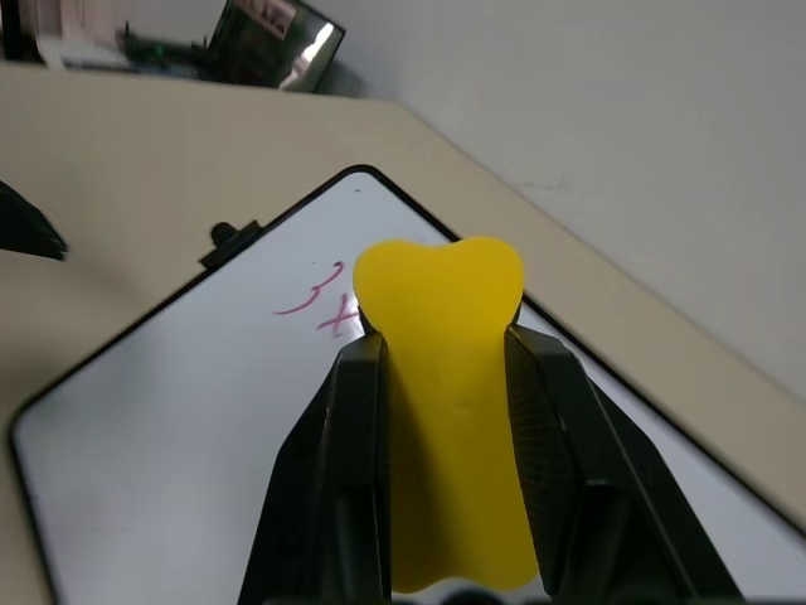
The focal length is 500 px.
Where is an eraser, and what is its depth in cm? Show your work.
Location: (441, 380)
Opposite edges: (437, 246), (452, 576)
Size in pixels = √((452 - 437)² + (576 - 246)²) = 330 px
Real size ≈ 6.4 cm
Depth = focal length · real size / size in pixels = 500 · 6.4 / 330 = 9.7 cm
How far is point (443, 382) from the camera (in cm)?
9.7
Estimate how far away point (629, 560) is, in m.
0.061
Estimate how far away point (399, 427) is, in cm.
9.6
